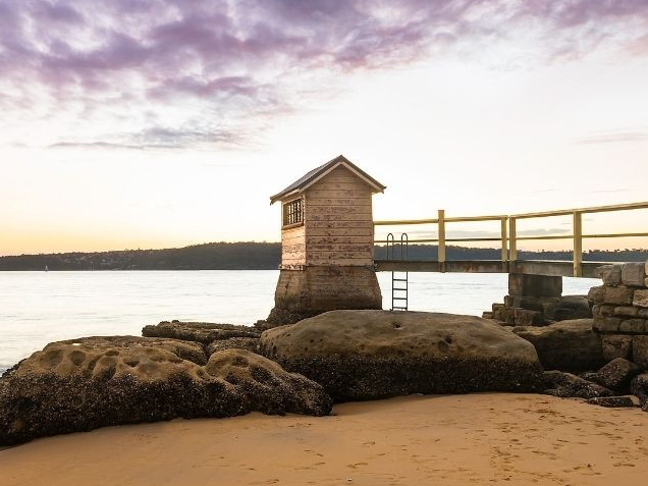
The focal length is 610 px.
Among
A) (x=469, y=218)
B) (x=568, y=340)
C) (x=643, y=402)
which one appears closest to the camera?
(x=643, y=402)

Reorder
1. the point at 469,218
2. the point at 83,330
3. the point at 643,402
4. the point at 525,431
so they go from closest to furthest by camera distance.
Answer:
the point at 525,431
the point at 643,402
the point at 469,218
the point at 83,330

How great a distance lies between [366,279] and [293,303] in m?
2.14

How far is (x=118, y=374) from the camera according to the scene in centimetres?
865

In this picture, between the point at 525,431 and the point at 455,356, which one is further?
the point at 455,356

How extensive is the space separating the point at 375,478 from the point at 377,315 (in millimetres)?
6314

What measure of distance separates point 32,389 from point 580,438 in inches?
280

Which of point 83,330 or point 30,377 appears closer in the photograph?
point 30,377

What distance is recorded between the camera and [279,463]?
654 centimetres

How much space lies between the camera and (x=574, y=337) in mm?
12335

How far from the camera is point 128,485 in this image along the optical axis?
591 cm

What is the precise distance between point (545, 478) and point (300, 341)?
5872 millimetres

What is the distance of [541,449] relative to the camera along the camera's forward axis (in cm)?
710

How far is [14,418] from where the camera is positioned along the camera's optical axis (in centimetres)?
805

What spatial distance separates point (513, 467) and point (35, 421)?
6.06m

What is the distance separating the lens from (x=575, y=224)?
16185mm

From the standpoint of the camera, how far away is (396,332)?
37.5 feet

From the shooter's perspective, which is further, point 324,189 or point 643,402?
point 324,189

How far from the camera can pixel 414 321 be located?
468 inches

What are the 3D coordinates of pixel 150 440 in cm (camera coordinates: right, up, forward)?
(-222, -252, 753)

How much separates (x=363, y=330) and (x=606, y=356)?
439 centimetres

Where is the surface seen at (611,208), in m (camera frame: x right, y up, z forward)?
(6.59, 0.81, 15.75)

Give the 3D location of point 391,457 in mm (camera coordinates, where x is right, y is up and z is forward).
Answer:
(670, -2277, 6694)
